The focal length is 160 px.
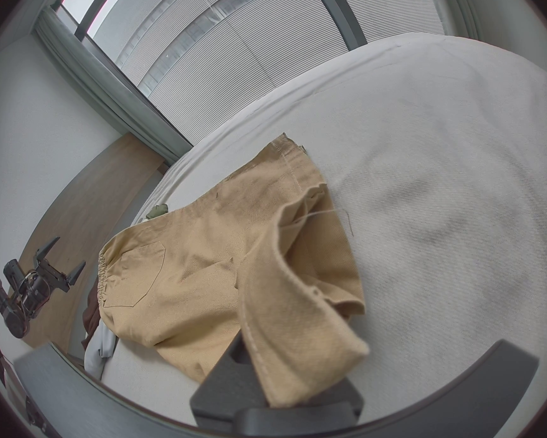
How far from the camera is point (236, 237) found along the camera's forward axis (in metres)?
0.131

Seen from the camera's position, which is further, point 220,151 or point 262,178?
point 220,151

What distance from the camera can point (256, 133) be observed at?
34.5 cm

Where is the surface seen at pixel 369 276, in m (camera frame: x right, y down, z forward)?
(0.054, 0.033, 0.082)

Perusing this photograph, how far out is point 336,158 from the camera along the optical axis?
15.2cm

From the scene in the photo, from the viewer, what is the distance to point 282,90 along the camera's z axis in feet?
1.920

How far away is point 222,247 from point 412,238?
0.134m

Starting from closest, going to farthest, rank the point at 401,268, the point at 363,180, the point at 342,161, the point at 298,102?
the point at 401,268 < the point at 363,180 < the point at 342,161 < the point at 298,102

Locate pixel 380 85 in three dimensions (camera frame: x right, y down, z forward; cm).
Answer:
(17.4, -21.4, 18.9)

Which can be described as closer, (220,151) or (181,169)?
(220,151)

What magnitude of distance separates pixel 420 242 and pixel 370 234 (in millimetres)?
31

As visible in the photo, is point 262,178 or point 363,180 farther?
point 262,178

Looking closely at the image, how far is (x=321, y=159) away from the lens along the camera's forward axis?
0.163m

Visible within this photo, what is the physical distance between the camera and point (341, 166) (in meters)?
0.142

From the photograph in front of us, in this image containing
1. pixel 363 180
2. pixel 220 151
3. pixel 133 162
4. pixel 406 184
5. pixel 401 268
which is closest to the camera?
pixel 401 268

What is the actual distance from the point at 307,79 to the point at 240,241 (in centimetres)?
65.2

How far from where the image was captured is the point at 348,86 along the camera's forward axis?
0.813ft

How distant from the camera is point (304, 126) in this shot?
23.5 cm

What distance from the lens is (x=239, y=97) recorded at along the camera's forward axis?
932mm

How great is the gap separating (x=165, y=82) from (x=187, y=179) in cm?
100.2

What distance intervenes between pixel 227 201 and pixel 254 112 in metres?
0.526

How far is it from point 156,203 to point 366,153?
2.538 feet

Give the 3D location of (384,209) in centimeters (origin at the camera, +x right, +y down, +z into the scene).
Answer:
(7.4, -0.6, 9.6)
